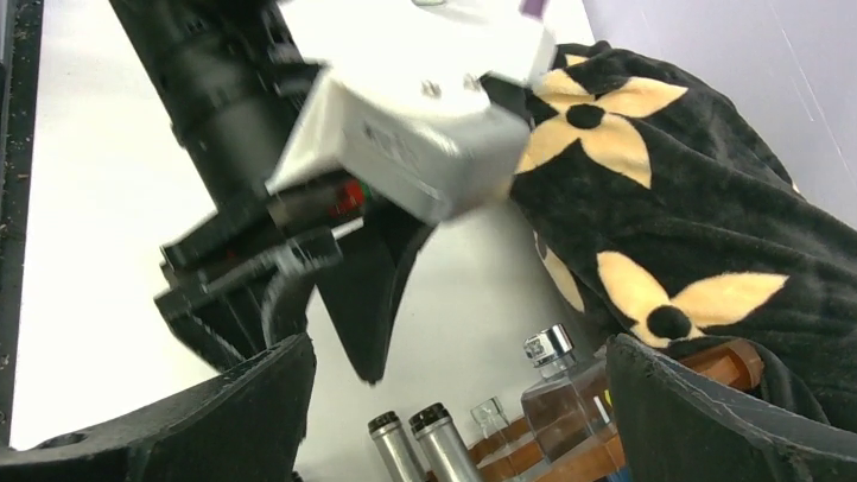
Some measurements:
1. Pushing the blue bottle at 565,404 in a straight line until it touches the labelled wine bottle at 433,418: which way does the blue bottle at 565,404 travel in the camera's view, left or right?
Left.
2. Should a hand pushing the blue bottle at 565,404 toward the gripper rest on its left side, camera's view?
No.
